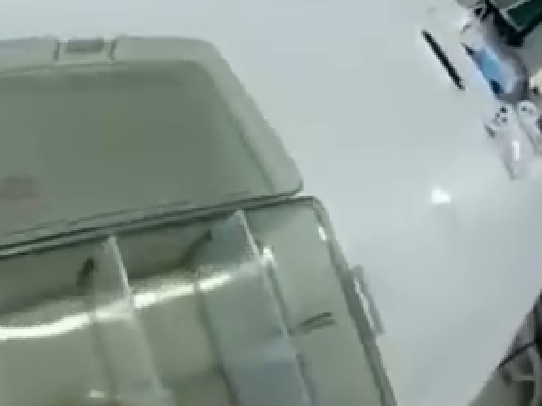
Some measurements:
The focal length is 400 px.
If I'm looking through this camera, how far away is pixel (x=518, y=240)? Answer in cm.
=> 51.1cm
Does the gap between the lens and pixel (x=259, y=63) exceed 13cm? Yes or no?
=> yes
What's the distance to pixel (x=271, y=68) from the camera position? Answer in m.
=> 0.306m
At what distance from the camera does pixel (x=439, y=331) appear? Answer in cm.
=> 29.7cm
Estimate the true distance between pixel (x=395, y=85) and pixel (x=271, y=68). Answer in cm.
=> 19.9cm
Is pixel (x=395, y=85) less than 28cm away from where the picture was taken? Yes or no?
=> no
